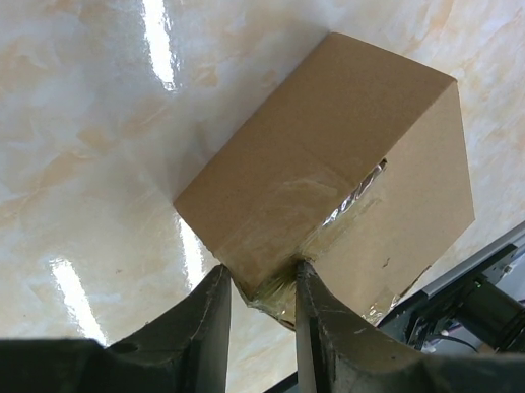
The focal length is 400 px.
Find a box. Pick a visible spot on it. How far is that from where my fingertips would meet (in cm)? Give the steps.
Where the fingertips would meet: pixel (260, 273), depth ~ 14.9 cm
Box: pixel (359, 109), depth ~ 14.1 cm
Ahead = object depth - fingertip depth = 14.1 - 14.9 = -0.8 cm
Right of the fingertips ~ 3.5 cm
Down from the fingertips ~ -5.9 cm
Total distance = sqrt(ahead**2 + right**2 + down**2) = sqrt((-0.8)**2 + 3.5**2 + (-5.9)**2) = 6.9 cm
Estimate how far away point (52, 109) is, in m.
0.122
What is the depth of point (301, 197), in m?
0.138
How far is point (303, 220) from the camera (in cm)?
13.5
